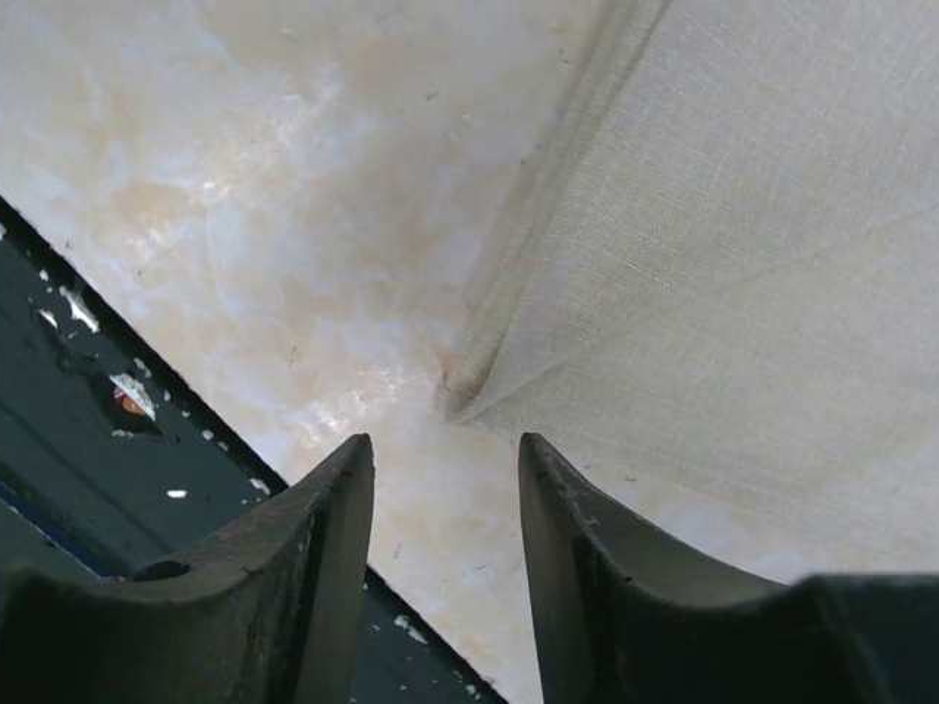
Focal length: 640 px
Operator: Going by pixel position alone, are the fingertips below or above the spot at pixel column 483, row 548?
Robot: above
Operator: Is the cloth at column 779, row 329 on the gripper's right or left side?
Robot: right
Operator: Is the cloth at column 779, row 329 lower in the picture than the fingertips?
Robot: no
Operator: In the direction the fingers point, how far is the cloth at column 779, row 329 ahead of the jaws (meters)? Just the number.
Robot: 0.057
